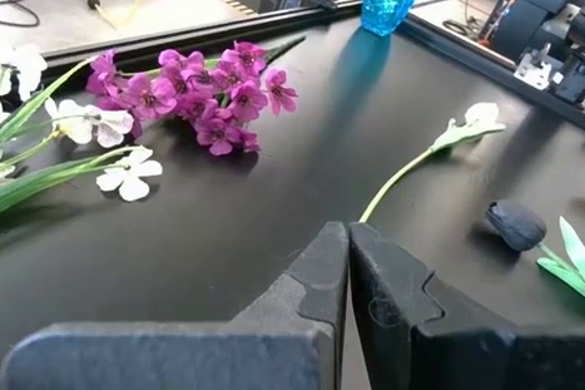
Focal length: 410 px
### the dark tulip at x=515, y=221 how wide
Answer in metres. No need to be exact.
The dark tulip at x=515, y=221: about 0.03 metres.

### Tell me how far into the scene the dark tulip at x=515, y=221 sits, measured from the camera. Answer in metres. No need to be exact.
About 0.31 metres from the camera.

